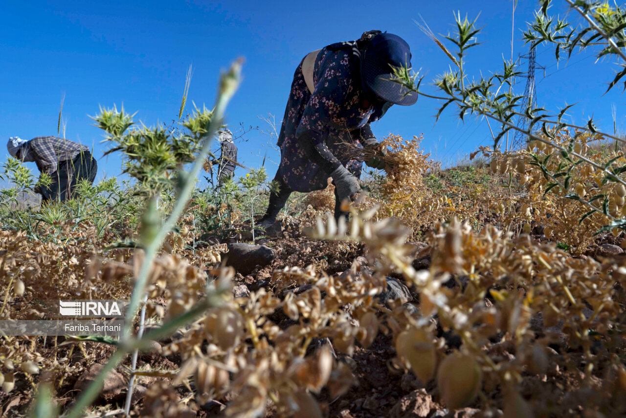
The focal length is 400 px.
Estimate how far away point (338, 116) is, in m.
1.83
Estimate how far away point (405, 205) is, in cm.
135.0
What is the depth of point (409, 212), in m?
1.38
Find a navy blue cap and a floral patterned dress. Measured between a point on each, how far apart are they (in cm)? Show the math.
Navy blue cap: at (382, 69), depth ≈ 165.3 cm
Floral patterned dress: at (322, 119), depth ≈ 178.3 cm
Gap across the image ≈ 29.9 cm
Depth gap = 178.3 − 165.3 = 13.0 cm
Distance = √(gap across the image² + depth gap²) = √(29.9² + 13.0²) = 32.6 cm
